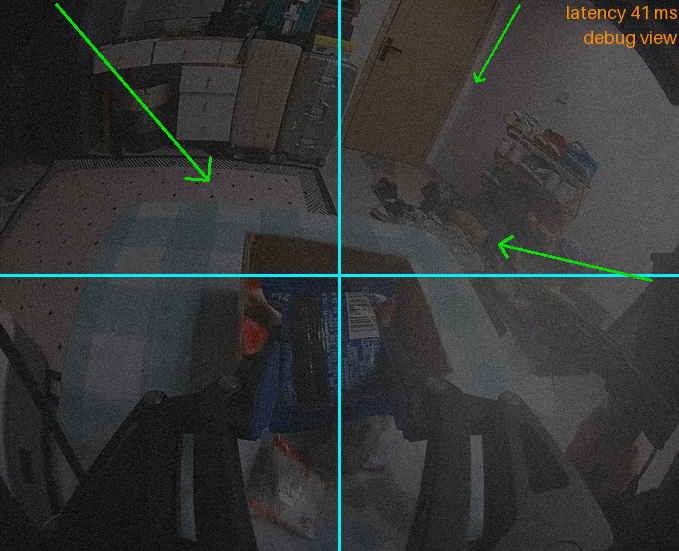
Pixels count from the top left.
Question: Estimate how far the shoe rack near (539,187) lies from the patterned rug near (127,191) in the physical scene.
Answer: Roughly 2.7 m

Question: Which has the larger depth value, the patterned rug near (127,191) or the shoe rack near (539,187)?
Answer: The shoe rack

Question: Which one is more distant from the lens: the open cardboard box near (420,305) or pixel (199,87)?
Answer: Pixel (199,87)

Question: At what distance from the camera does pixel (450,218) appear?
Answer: Roughly 1.8 m

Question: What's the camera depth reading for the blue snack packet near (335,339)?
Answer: Roughly 0.1 m

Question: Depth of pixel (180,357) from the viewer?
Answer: Roughly 0.3 m

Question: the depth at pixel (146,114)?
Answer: Roughly 1.2 m

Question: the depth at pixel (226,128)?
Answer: Roughly 1.5 m

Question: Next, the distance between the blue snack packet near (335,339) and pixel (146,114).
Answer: Roughly 2.0 m

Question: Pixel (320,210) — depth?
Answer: Roughly 1.6 m

